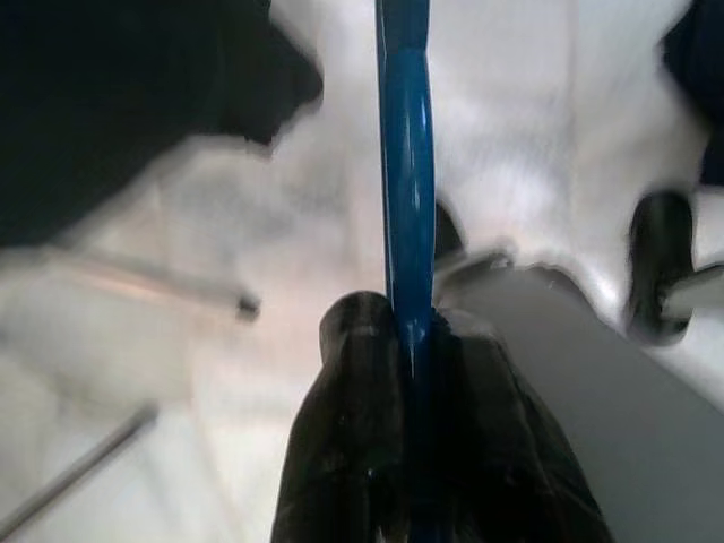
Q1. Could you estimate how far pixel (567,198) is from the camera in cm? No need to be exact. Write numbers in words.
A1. Fifty-eight centimetres.

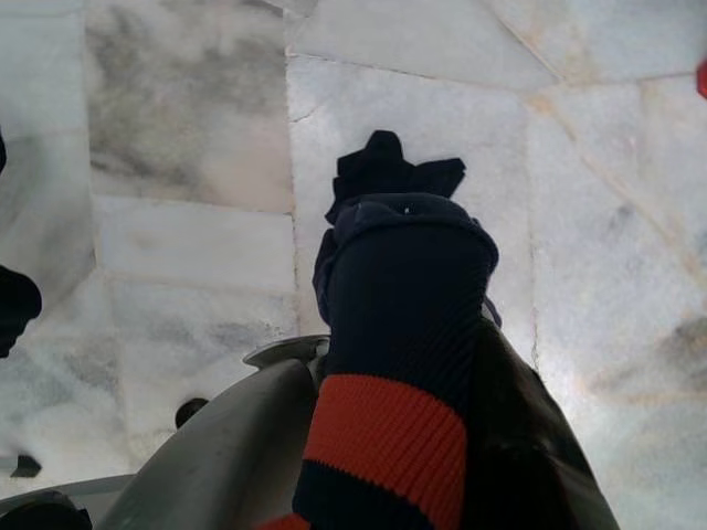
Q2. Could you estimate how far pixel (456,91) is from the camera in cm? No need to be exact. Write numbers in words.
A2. Sixty-one centimetres.

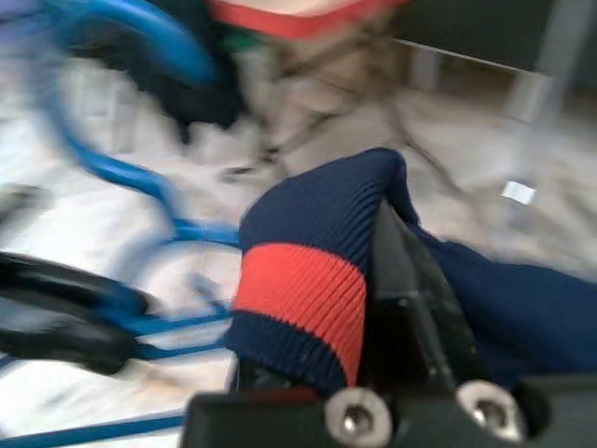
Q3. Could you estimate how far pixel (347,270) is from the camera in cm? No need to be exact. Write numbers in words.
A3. Seven centimetres.

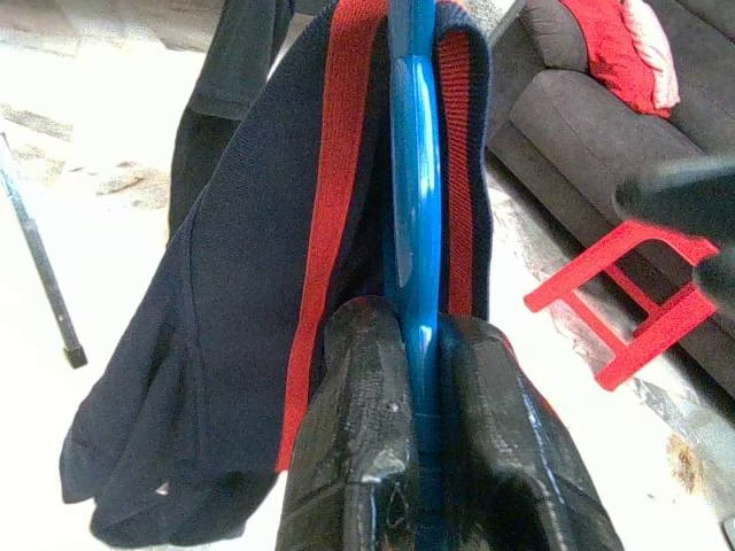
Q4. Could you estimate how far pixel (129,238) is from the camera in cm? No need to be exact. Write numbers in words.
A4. Eighty-eight centimetres.

